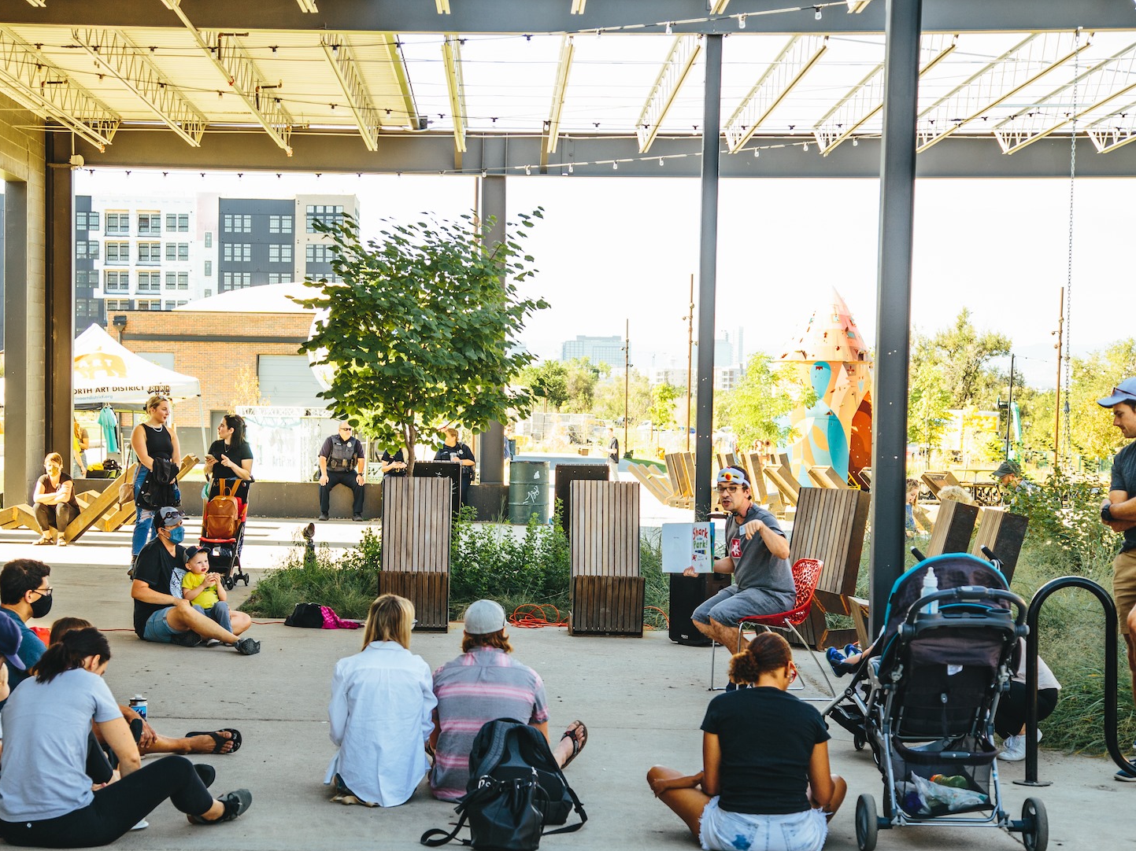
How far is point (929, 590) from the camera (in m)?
5.750
